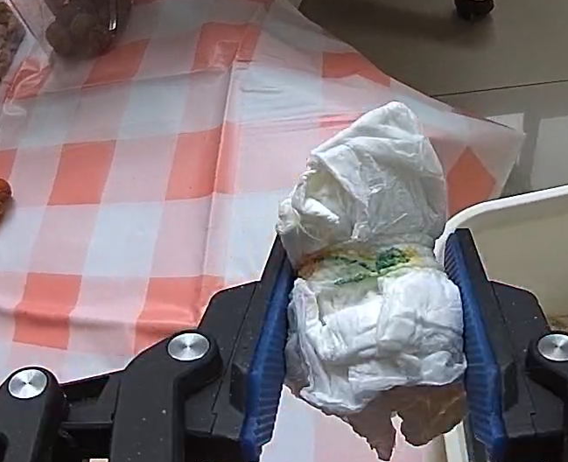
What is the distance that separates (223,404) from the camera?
79 millimetres

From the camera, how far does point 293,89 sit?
37.9cm

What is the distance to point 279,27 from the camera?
0.450 metres

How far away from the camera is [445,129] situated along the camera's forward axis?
360mm

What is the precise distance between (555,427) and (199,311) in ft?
0.878

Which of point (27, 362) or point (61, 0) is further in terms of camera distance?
point (61, 0)

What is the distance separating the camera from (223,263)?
331 millimetres

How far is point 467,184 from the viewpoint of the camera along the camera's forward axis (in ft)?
1.243

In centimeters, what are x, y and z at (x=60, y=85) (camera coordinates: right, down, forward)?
(-21.3, -12.4, 46.3)

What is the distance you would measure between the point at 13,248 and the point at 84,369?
12.8 cm

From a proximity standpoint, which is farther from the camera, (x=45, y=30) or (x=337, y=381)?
(x=45, y=30)

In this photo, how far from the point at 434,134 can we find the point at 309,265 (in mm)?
273

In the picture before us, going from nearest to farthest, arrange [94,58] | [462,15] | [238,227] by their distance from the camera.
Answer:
1. [238,227]
2. [94,58]
3. [462,15]

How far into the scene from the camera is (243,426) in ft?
0.247

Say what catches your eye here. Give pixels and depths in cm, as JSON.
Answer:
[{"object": "desk", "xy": [166, 146], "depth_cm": 39.1}]

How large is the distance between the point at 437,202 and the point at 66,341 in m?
0.306

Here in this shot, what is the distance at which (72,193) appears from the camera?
1.306ft

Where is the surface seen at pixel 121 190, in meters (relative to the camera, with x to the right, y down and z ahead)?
(-0.120, -0.026, 0.384)
